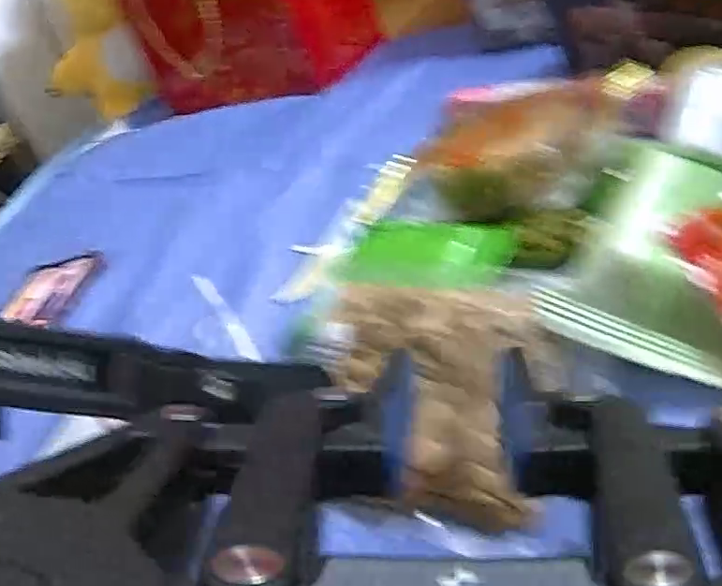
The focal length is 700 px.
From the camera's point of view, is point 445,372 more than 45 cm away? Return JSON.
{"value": false}
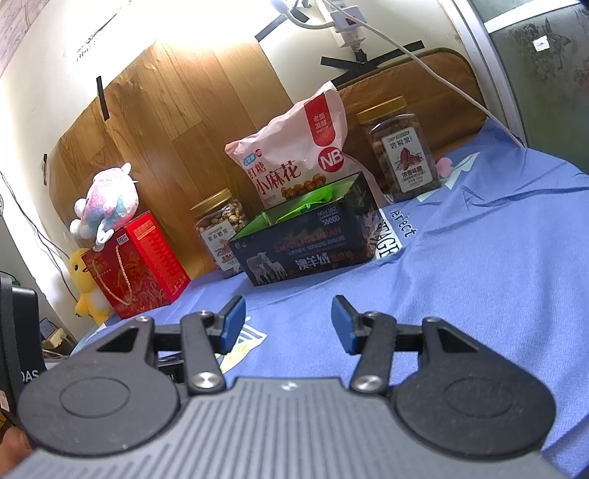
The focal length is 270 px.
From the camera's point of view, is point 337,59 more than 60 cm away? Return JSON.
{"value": false}
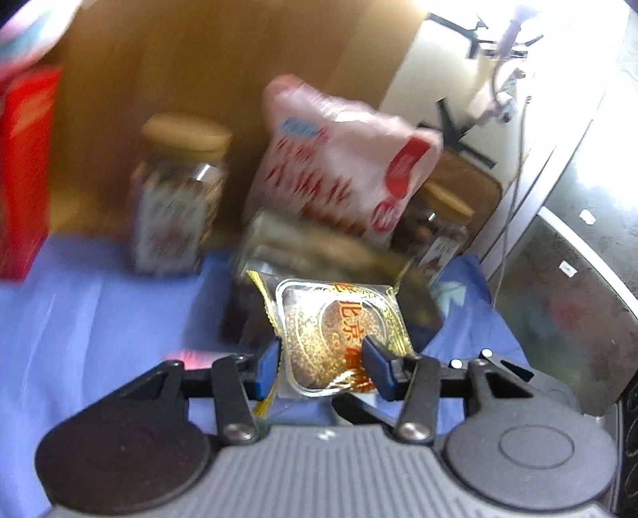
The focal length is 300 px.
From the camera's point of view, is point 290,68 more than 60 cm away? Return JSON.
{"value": false}
